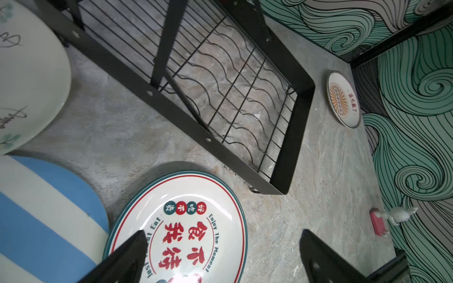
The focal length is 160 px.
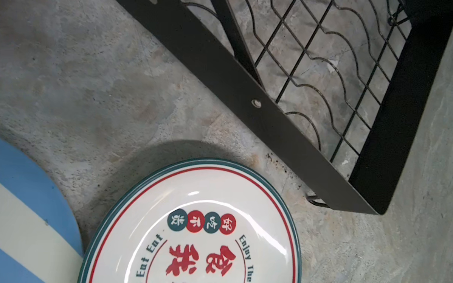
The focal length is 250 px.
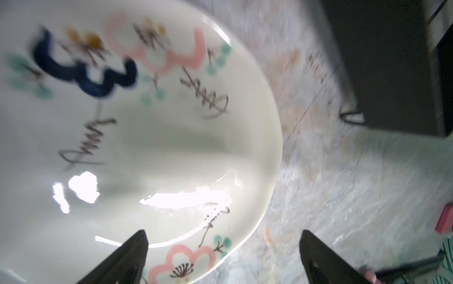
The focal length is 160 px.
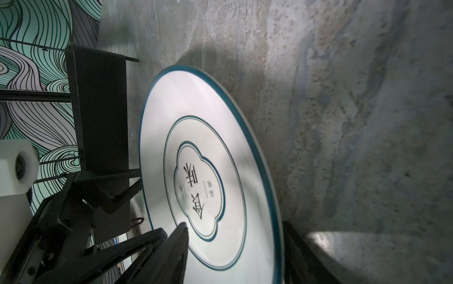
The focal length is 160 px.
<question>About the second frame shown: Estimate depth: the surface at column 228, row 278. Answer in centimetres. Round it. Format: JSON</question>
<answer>{"estimate_cm": 23}</answer>
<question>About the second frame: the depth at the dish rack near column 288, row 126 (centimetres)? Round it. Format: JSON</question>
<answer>{"estimate_cm": 20}</answer>
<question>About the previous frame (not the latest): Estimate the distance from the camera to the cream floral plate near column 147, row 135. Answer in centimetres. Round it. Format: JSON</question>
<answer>{"estimate_cm": 12}</answer>
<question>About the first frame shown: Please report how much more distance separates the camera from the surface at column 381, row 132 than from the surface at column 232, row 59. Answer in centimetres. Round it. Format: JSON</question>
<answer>{"estimate_cm": 31}</answer>
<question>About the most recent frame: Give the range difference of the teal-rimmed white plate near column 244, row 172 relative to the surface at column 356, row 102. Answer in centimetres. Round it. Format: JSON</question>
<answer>{"estimate_cm": 3}</answer>
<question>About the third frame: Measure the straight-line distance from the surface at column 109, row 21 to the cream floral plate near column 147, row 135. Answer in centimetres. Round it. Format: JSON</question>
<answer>{"estimate_cm": 7}</answer>
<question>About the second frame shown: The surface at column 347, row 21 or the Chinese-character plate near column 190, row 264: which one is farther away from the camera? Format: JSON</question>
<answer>{"estimate": "surface at column 347, row 21"}</answer>
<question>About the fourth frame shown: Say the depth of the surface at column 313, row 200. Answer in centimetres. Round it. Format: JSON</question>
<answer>{"estimate_cm": 8}</answer>
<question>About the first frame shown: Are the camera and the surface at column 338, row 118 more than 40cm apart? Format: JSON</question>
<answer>{"estimate": true}</answer>
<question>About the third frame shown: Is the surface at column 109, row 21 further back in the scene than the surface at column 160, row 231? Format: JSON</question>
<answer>{"estimate": false}</answer>
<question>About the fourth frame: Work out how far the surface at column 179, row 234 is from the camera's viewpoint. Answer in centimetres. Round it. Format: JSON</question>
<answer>{"estimate_cm": 9}</answer>
